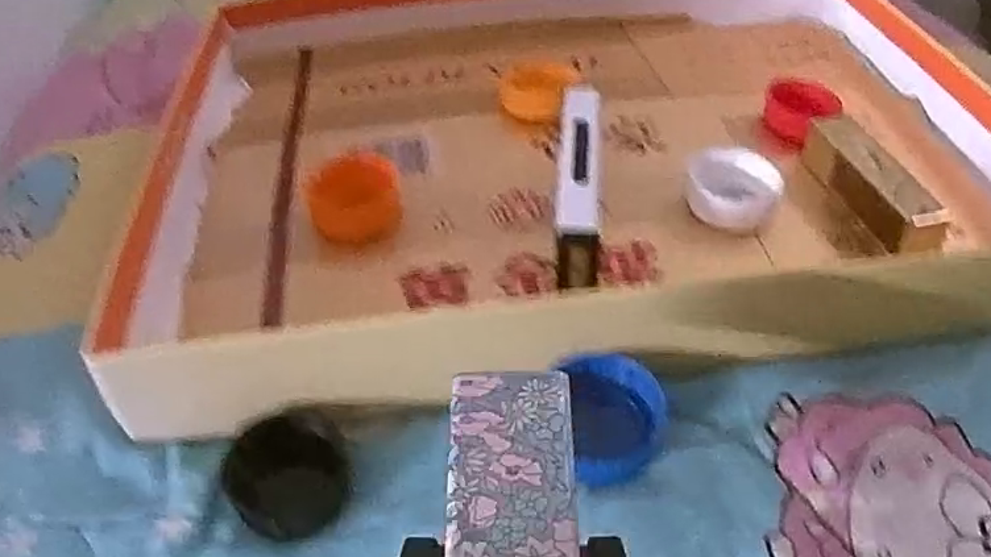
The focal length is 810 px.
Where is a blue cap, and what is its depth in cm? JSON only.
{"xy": [617, 419], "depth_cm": 19.2}
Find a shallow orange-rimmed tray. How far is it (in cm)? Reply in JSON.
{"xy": [987, 275], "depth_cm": 19.8}
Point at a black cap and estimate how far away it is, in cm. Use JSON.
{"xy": [287, 478], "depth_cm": 18.0}
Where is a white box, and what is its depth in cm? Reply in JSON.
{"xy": [579, 170], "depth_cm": 22.8}
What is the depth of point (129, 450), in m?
0.19
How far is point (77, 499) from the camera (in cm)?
18.3
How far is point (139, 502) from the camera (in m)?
0.18
